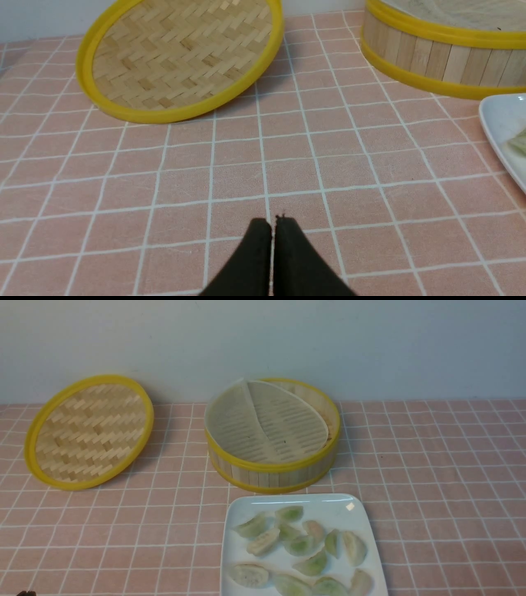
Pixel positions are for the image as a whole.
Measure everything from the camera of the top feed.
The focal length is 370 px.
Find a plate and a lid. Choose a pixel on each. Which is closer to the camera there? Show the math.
Plate: at (499, 118), depth ≈ 35.8 cm
Lid: at (181, 58), depth ≈ 40.3 cm
Comparison: 35.8 < 40.3
Closer: plate
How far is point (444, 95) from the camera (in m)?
0.408
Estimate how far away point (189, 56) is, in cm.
40.3
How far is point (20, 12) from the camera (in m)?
0.515
